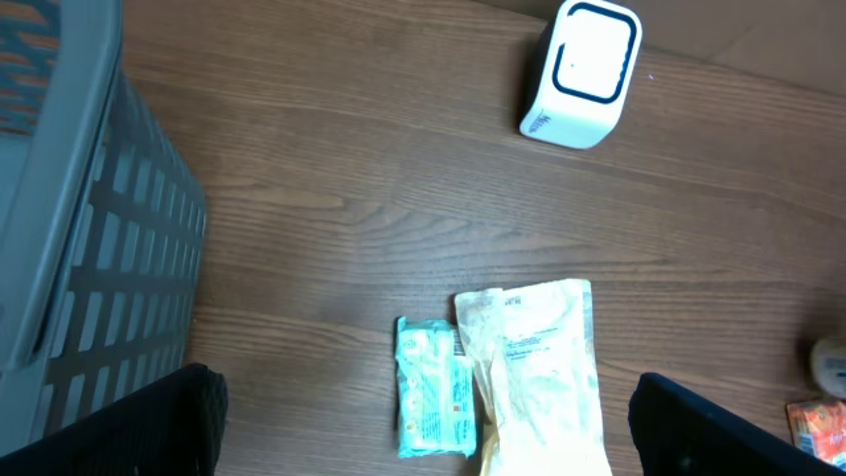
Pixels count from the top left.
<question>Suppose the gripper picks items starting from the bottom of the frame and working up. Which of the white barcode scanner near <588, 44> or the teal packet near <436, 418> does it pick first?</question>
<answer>The teal packet</answer>
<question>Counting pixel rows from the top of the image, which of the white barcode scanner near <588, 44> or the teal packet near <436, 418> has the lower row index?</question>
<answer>The white barcode scanner</answer>
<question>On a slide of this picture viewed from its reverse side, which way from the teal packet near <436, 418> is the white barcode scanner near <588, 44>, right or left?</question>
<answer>Left</answer>
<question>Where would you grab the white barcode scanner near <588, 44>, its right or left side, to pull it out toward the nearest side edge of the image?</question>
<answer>Right</answer>
